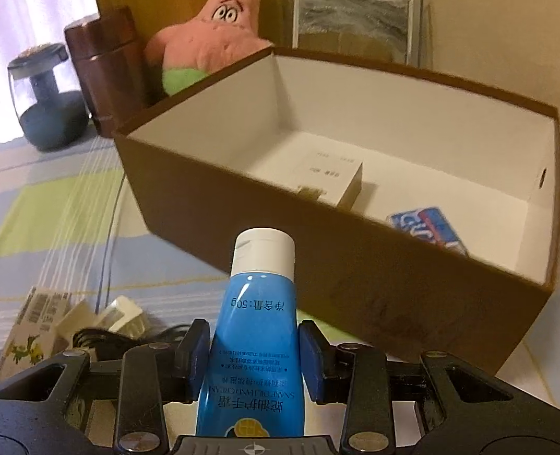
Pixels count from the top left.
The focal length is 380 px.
Q1. What's the distance from my viewpoint to the white plug adapter at (121, 316)?
A1. 11.0in

Q2. what depth is the blue-red packet at (430, 227) at
A2. 12.2in

Q3. Camera-to-pink star plush at (213, 30) range?
A3. 19.2in

Q4. Depth-wise, the brown cylinder at (105, 67) or the box at (359, 281): which comes first?
A4. The box

Q5. what is distance of the dark lamp at (45, 103) to the camera
A5. 20.6in

Q6. Who's closer to the camera, the blue hand cream tube at (252, 333) or the printed carton at (32, 328)?
A6. The blue hand cream tube

